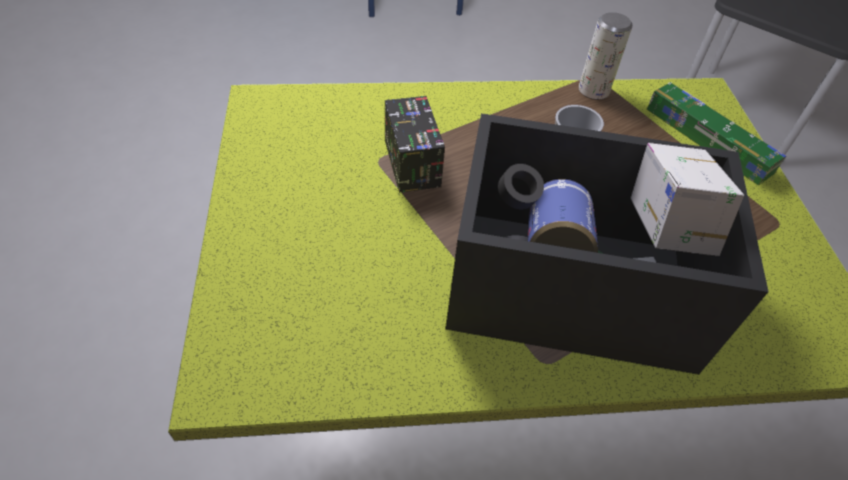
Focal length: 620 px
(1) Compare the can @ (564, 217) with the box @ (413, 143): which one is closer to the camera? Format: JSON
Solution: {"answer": "can"}
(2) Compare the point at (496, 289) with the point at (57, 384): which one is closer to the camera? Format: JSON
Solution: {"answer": "point at (496, 289)"}
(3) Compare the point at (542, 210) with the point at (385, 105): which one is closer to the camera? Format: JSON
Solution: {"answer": "point at (542, 210)"}
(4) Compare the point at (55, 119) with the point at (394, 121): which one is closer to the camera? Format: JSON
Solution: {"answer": "point at (394, 121)"}
